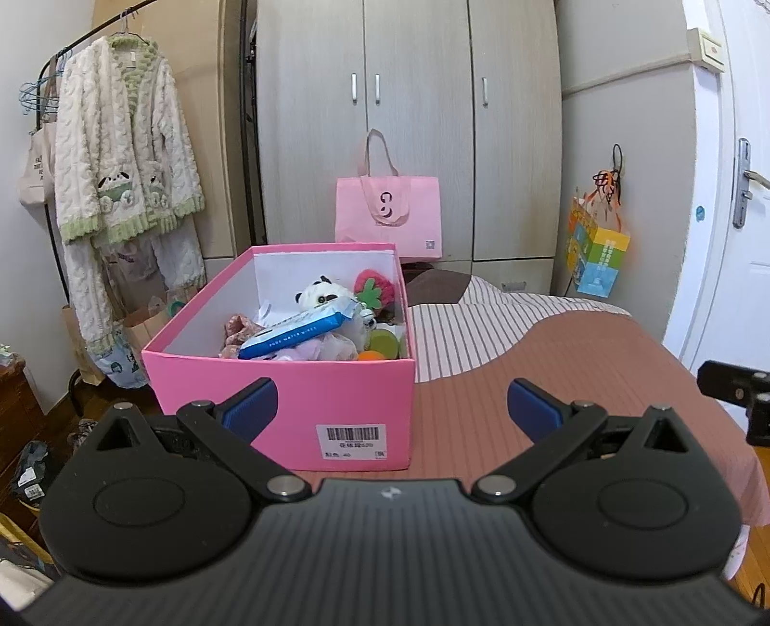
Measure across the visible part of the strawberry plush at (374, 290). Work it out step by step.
Physical span ≈ 5.8 cm
Endpoints: (358, 274), (389, 305)
Span in pixels = √((389 - 358)² + (305 - 274)²) = 44 px
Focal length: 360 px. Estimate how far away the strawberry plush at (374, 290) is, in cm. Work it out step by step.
Distance from the camera = focal length · physical span / span in pixels = 360 · 5.8 / 44 = 47.5 cm
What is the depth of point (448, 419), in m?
0.322
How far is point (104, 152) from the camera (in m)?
0.688
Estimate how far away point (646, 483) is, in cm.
4.8
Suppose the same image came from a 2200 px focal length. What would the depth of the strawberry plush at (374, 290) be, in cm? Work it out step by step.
Distance from the camera = focal length · physical span / span in pixels = 2200 · 5.8 / 44 = 290.0 cm
